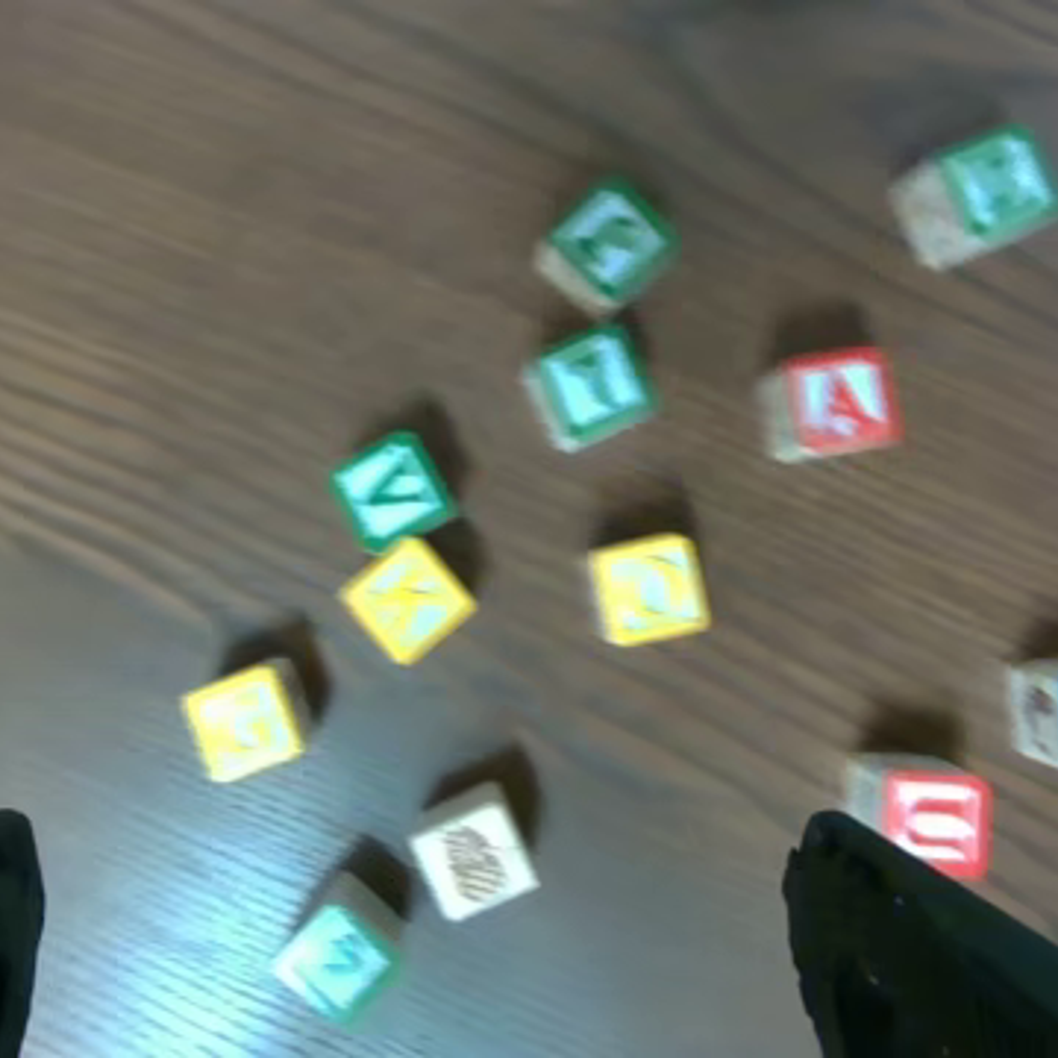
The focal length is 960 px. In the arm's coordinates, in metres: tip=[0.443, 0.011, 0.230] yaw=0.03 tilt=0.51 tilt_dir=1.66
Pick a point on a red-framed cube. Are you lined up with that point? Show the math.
Red-framed cube: pixel (827, 395)
Spot straight below the gripper: (426, 665)
Offset right in the picture ~ 0.125 m
Offset up in the picture ~ 0.087 m
Picture right, in the arm's axes = (cos(yaw), sin(yaw)) = (cos(0.03), sin(0.03)) = (1.000, 0.030)
Picture up, in the arm's axes = (-sin(yaw), cos(yaw)) = (-0.030, 1.000)
Move = offset right * picture right + offset up * picture up = 0.125 * (1.000, 0.030) + 0.087 * (-0.030, 1.000) = (0.122, 0.091) m
Goal = tip + move = (0.443, 0.011) + (0.122, 0.091) = (0.565, 0.102) m
Length of the move = sqrt(0.122**2 + 0.091**2) = 0.152 m
Lined up (within 0.02 m)? 0.152 >= 0.02, so no
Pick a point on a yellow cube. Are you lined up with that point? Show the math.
Yellow cube: pixel (409, 603)
Spot straight below the gripper: (426, 665)
Offset right in the picture ~ -0.005 m
Offset up in the picture ~ 0.021 m
Picture right, in the arm's axes = (cos(yaw), sin(yaw)) = (cos(0.03), sin(0.03)) = (1.000, 0.030)
Picture up, in the arm's axes = (-sin(yaw), cos(yaw)) = (-0.030, 1.000)
Move = offset right * picture right + offset up * picture up = -0.005 * (1.000, 0.030) + 0.021 * (-0.030, 1.000) = (-0.006, 0.021) m
Goal = tip + move = (0.443, 0.011) + (-0.006, 0.021) = (0.437, 0.032) m
Length of the move = sqrt((-0.006)**2 + 0.021**2) = 0.022 m
Lined up (within 0.02 m)? 0.022 >= 0.02, so no
